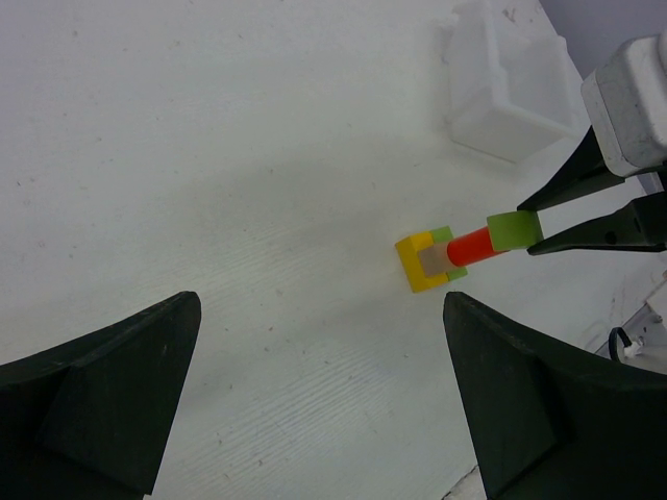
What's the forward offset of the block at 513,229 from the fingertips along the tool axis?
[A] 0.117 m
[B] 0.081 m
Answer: A
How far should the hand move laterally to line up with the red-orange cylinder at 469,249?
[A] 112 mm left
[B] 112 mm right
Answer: B
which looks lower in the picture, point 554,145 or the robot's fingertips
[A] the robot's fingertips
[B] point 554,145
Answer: A
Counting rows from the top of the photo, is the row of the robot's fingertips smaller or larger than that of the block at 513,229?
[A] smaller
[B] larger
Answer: B
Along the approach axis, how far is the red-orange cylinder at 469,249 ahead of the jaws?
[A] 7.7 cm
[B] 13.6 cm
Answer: B
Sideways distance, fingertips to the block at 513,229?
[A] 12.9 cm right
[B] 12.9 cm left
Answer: A
